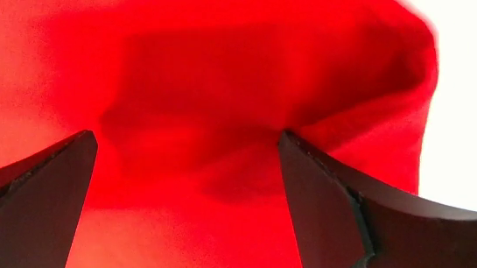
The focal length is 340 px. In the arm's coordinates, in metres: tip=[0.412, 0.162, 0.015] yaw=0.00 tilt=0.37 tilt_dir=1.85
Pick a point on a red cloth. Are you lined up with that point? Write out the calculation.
Red cloth: at (142, 15)
Going straight down, the gripper lands at: (187, 139)
Error right in the image ≈ -0.015 m
Error up in the image ≈ 0.054 m
Image right, in the arm's axes = (cos(yaw), sin(yaw)) = (cos(0.00), sin(0.00)) = (1.000, 0.000)
Image up, in the arm's axes = (-sin(yaw), cos(yaw)) = (0.000, 1.000)
Move = error right × image right + error up × image up = -0.015 × (1.000, 0.000) + 0.054 × (0.000, 1.000) = (-0.015, 0.054) m
Goal = tip + move = (0.412, 0.162) + (-0.015, 0.054) = (0.397, 0.216) m
Distance to move = √((-0.015)² + 0.054²) = 0.056 m
Lined up (within 0.02 m)? 0.056 ≥ 0.02, so no
